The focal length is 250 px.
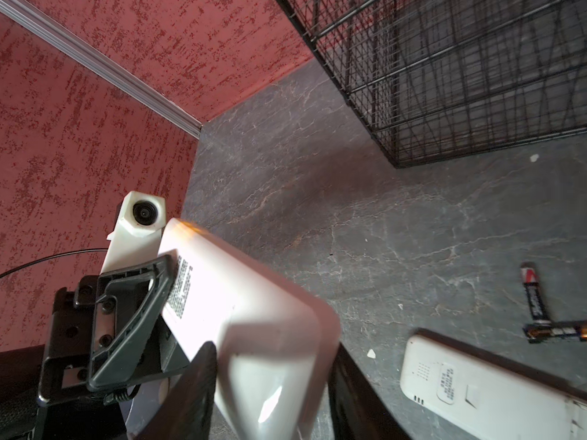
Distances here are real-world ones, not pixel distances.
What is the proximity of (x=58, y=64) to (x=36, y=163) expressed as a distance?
0.724ft

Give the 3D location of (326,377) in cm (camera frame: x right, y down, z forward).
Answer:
(1.0, 4.6, 8.0)

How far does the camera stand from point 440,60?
0.334 meters

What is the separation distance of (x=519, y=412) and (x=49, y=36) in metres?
0.900

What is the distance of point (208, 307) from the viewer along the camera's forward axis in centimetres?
10.8

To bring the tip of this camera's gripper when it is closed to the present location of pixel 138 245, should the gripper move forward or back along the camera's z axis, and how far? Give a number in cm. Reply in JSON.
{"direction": "forward", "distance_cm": 10.6}

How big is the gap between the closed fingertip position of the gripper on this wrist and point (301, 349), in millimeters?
23

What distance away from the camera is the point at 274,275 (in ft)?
0.328

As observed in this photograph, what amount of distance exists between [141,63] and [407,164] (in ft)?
2.082

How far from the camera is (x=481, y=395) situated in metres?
0.219

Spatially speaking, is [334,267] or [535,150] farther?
[334,267]

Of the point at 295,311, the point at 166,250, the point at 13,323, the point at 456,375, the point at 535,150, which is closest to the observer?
the point at 295,311

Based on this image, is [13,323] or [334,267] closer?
[334,267]

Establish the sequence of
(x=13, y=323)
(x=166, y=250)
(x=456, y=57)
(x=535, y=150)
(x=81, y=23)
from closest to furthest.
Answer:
1. (x=166, y=250)
2. (x=535, y=150)
3. (x=456, y=57)
4. (x=13, y=323)
5. (x=81, y=23)

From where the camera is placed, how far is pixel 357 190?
354 mm

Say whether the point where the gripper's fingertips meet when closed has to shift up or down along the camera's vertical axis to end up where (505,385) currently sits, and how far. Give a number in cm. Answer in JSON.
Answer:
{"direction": "down", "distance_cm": 7.2}

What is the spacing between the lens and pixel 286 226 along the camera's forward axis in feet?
1.349

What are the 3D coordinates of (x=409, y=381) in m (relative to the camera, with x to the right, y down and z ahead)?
(0.107, 0.142, 0.248)

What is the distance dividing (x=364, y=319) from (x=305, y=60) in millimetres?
473

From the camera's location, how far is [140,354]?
14.1 centimetres

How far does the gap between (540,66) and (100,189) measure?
76.2 cm

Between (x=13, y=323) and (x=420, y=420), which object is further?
(x=13, y=323)

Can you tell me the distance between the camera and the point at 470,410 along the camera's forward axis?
220 millimetres

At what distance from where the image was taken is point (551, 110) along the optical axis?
0.843 feet

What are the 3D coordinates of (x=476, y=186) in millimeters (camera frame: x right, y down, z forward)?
(187, -33, 276)

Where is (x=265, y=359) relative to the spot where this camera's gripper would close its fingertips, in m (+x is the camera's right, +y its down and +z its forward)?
(0.001, -0.004, -0.011)

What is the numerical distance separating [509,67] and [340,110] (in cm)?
20.1
